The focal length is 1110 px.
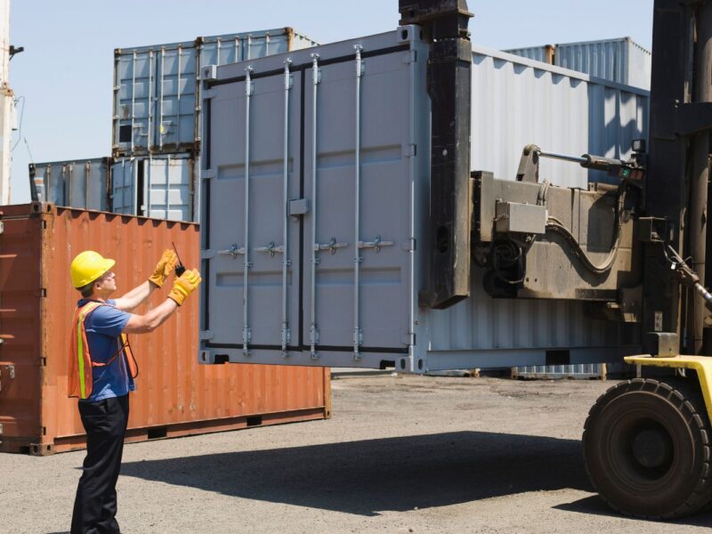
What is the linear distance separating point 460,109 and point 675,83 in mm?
1902

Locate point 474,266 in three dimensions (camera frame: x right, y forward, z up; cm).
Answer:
(95, 886, 0)

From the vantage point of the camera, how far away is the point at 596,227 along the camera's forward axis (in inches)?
373

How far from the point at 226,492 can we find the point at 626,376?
4364mm

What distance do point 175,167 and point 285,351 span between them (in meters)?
10.9

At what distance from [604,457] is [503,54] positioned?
3.46 m

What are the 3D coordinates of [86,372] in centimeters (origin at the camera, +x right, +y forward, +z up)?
(-172, 707, -67)

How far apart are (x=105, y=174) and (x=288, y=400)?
7.28 m

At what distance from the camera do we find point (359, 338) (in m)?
8.84

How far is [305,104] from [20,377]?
199 inches

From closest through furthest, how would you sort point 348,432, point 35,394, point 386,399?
1. point 35,394
2. point 348,432
3. point 386,399

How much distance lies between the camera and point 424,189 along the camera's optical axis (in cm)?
854

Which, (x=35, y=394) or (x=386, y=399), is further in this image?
(x=386, y=399)

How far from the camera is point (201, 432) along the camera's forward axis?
46.0ft

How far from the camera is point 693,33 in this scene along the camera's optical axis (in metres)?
8.91

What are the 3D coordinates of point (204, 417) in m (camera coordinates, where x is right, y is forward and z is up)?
(-1.91, 13.99, -1.90)

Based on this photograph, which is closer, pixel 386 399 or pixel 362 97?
pixel 362 97

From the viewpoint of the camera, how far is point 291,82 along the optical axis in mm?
9492

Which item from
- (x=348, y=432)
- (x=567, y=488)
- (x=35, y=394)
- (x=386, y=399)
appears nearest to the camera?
(x=567, y=488)

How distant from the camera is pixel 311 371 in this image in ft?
51.0

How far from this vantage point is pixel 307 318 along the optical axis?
9289mm

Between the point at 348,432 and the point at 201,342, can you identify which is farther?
the point at 348,432

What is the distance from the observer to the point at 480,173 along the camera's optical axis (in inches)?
340
